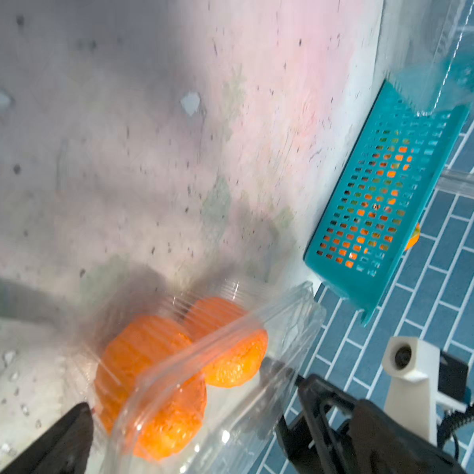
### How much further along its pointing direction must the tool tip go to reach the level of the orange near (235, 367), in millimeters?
54 millimeters

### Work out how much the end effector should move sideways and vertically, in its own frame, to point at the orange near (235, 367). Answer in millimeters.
Right 7 millimeters; down 47 millimeters

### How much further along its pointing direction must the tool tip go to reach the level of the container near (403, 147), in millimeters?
286 millimeters

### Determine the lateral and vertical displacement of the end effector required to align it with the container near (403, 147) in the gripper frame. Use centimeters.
Right 22.4 centimeters; up 4.8 centimeters

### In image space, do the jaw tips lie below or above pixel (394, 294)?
Below

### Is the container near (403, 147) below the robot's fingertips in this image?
No

